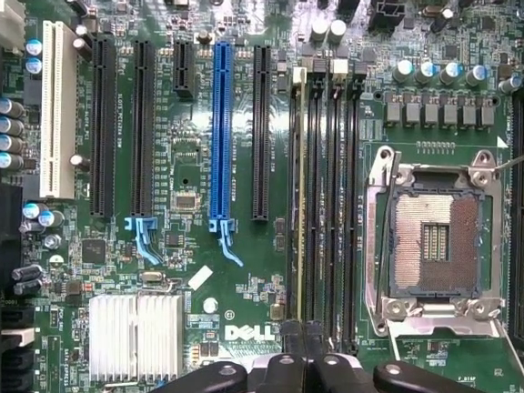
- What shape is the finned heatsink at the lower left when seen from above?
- It is roughly square.
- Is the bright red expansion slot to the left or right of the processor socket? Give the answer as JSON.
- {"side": "left", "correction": "The brightly coloured expansion slot is blue, not red."}
- For the silver heatsink at (136, 336), is its width over 0.9 inches? Format: JSON
- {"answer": true}
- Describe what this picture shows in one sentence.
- A green Dell computer motherboard is seen from above, with expansion slots, memory slots, a finned heatsink and a processor socket, and dark gripper parts at the bottom edge.
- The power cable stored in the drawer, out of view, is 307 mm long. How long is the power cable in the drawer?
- The power cable is 307 mm long.
